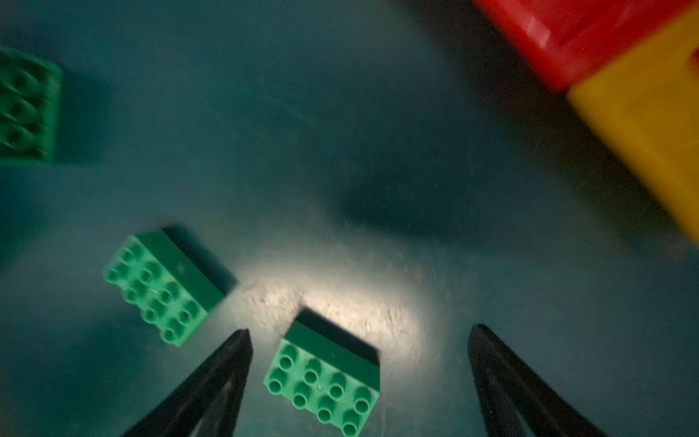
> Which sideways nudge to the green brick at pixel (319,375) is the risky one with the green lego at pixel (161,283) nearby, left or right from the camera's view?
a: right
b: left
b
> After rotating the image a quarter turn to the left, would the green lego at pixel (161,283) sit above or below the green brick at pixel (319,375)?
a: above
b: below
b
